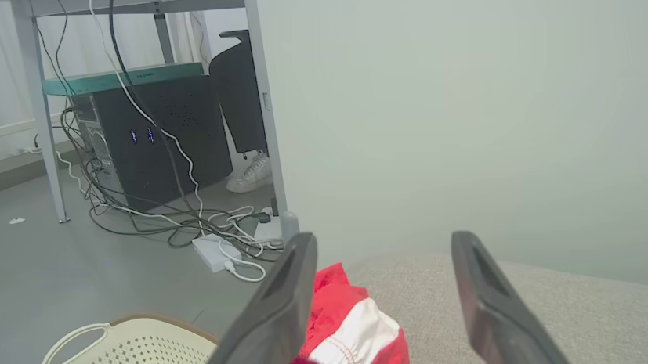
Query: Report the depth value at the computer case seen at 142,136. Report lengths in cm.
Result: 162.8 centimeters.
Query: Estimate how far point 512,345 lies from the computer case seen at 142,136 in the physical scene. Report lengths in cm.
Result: 173.3 centimeters.
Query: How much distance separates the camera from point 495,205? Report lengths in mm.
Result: 663 millimeters.
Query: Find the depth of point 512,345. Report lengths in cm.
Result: 6.5 centimeters.
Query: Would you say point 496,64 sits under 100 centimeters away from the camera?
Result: Yes.
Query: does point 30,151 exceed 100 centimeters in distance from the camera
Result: Yes.
